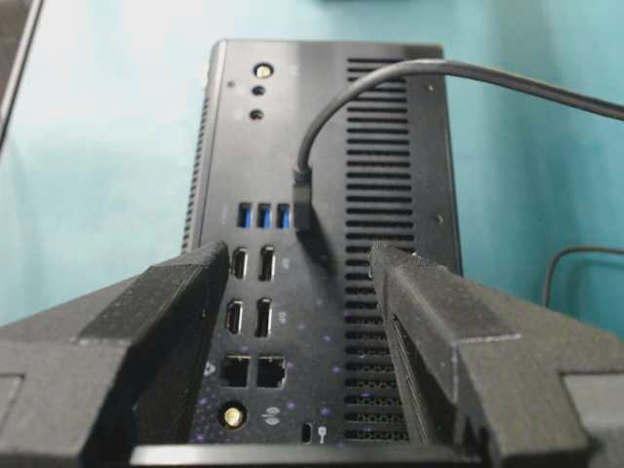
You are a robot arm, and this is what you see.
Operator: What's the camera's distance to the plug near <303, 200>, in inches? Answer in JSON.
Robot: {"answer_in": 9.8}
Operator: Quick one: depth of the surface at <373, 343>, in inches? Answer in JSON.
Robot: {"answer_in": 9.6}
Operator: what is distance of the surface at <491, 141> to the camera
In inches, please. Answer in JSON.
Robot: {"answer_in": 20.0}
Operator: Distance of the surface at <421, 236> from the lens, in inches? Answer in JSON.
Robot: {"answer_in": 10.5}
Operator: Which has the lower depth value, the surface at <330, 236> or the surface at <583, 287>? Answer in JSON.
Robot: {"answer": "surface at <330, 236>"}
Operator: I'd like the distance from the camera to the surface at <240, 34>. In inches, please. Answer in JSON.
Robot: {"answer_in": 22.0}
